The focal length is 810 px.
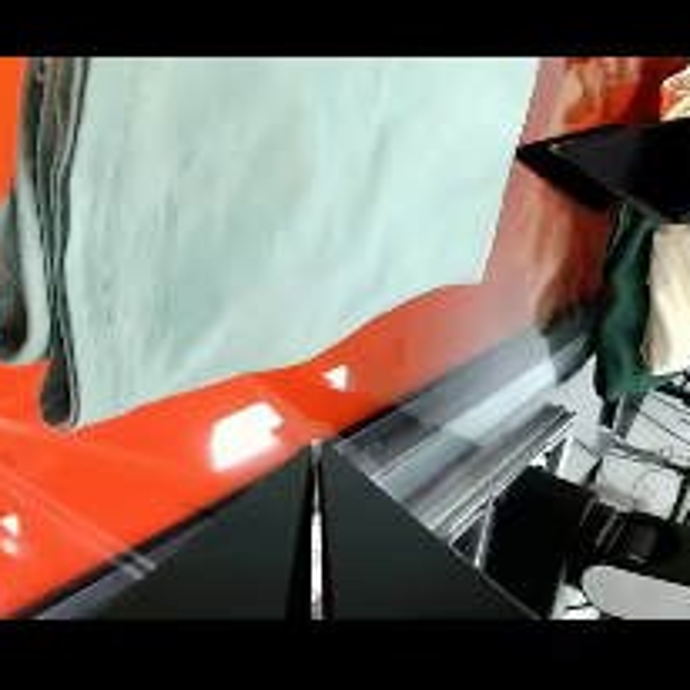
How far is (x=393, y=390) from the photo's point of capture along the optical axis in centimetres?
55.3

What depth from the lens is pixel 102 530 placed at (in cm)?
35.2

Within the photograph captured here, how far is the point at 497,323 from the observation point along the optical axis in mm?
673

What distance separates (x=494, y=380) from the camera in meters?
0.708

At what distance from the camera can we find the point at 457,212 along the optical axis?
0.507m

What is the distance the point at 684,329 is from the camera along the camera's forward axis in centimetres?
87.8

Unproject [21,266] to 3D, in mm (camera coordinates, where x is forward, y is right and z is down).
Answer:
(260, -106, -26)

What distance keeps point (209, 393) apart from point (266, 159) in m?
0.116

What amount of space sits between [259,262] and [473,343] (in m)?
0.320

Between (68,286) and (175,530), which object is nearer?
(68,286)

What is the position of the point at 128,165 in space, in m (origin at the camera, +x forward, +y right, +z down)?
(0.277, -0.075, -0.062)

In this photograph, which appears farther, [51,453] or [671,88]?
[671,88]

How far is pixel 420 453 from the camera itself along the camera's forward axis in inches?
23.67

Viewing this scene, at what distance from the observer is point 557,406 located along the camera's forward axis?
0.918m

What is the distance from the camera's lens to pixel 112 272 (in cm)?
28.8

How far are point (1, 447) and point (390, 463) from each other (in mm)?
318

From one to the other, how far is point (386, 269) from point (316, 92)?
13.5cm

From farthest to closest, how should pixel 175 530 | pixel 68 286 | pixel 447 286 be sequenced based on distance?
1. pixel 447 286
2. pixel 175 530
3. pixel 68 286

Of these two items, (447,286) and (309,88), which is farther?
(447,286)

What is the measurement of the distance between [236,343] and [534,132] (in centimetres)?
32.9

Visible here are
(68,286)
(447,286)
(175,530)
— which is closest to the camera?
(68,286)

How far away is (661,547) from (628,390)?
0.930 ft

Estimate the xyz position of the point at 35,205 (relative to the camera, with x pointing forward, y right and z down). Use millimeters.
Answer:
(257, -100, -45)
